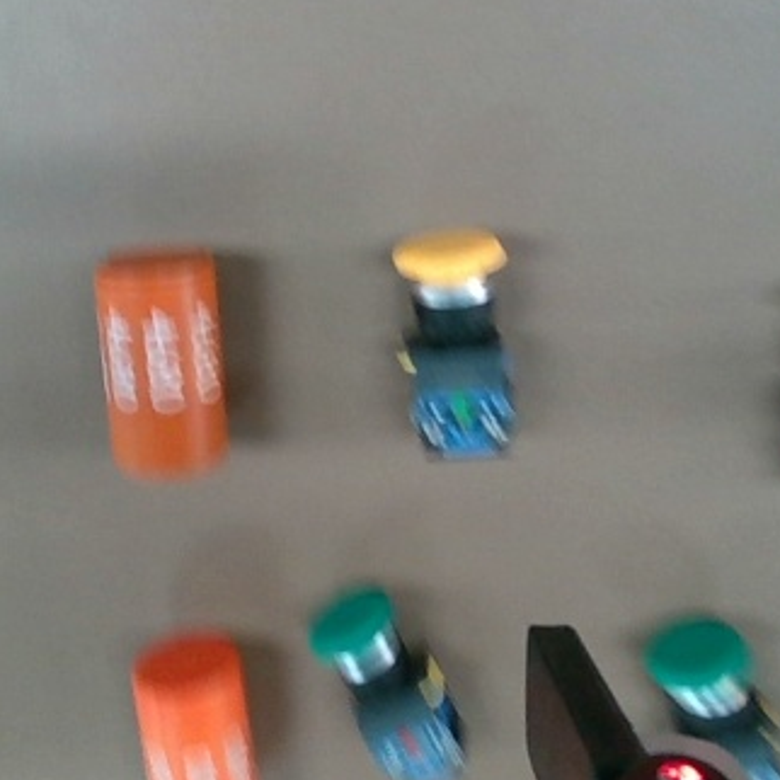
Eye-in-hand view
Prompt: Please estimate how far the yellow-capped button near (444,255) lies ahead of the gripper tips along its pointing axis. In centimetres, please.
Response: 17.6 cm.

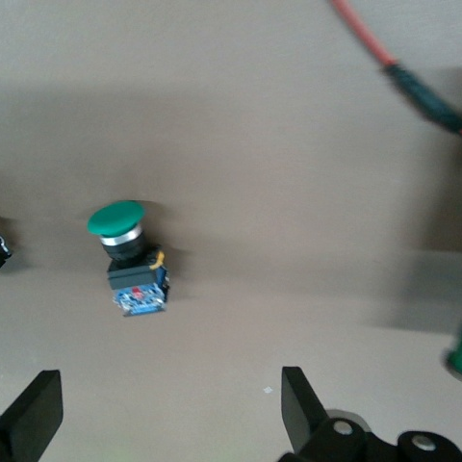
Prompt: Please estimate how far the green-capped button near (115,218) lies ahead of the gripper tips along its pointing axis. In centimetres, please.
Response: 8.7 cm.

